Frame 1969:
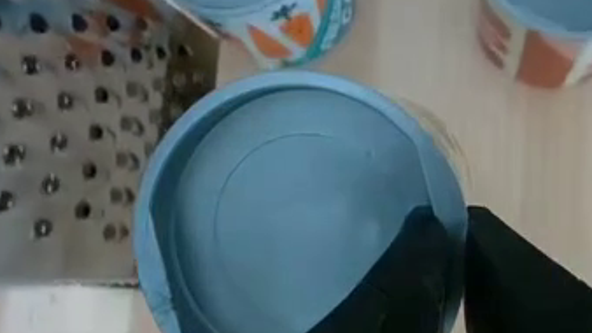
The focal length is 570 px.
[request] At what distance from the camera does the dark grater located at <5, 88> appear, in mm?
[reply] 172 mm
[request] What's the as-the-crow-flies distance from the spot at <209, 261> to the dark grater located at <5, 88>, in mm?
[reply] 87 mm
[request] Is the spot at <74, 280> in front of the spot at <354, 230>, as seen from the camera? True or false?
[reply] false
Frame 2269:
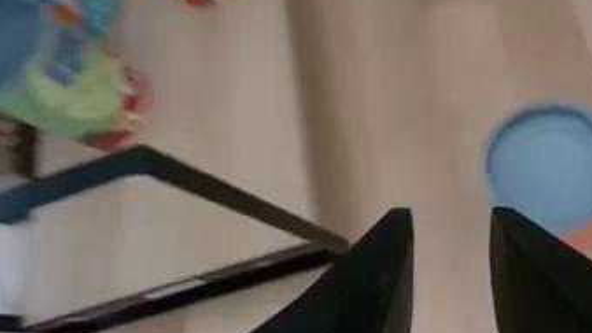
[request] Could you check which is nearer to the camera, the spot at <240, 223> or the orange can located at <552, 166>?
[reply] the orange can located at <552, 166>
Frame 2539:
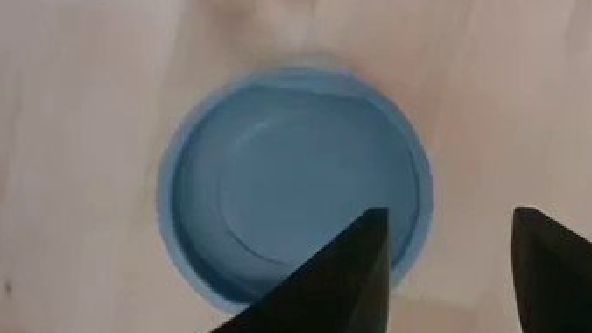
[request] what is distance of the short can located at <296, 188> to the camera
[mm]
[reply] 229 mm
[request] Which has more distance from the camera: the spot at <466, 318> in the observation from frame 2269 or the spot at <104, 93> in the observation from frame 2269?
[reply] the spot at <104, 93> in the observation from frame 2269
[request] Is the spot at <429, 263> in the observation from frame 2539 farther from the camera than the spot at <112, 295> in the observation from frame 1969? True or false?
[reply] false
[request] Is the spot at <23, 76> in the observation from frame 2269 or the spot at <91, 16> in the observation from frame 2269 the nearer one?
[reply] the spot at <23, 76> in the observation from frame 2269
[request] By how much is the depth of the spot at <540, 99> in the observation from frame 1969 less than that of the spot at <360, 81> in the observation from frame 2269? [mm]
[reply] 165 mm
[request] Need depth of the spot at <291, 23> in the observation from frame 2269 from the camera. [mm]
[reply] 373 mm
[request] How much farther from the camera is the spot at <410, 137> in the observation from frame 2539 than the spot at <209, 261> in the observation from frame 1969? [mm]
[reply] 96 mm
